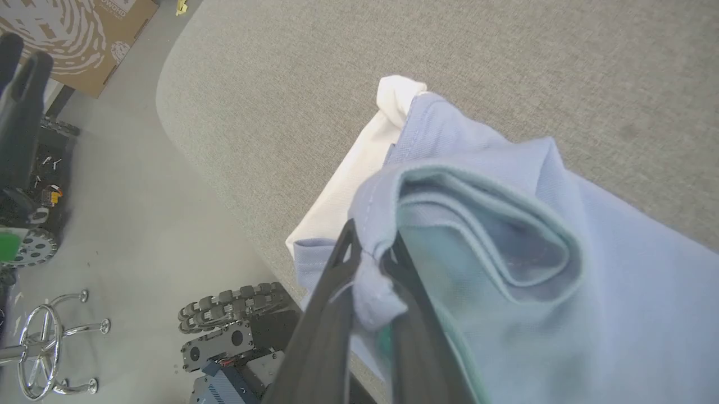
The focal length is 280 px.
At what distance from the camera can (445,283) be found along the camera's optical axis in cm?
13.0

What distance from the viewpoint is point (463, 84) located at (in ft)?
0.57

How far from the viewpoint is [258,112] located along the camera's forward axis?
0.821 ft

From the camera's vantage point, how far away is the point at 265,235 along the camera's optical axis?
0.23 meters

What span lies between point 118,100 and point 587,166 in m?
1.67

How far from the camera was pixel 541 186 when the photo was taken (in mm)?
132

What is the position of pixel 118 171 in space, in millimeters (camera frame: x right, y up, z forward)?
(-946, 117, 1055)

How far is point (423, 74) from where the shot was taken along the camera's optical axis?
0.606ft

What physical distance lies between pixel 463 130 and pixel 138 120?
1.36 meters

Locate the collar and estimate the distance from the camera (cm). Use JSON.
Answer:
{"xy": [359, 169], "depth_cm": 17.4}

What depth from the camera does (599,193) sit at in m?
0.13

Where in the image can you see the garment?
(505, 236)

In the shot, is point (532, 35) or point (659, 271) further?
point (532, 35)

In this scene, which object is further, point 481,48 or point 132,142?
point 132,142

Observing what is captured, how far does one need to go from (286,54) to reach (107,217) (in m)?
1.19

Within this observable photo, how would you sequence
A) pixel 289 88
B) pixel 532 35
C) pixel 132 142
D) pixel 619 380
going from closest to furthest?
pixel 619 380 → pixel 532 35 → pixel 289 88 → pixel 132 142

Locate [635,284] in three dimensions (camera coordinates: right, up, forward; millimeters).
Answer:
(129, -39, 123)

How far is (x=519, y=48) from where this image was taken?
0.537 feet

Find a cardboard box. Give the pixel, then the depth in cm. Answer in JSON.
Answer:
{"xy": [78, 34], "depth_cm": 118.0}

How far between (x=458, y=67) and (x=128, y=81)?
1.58m
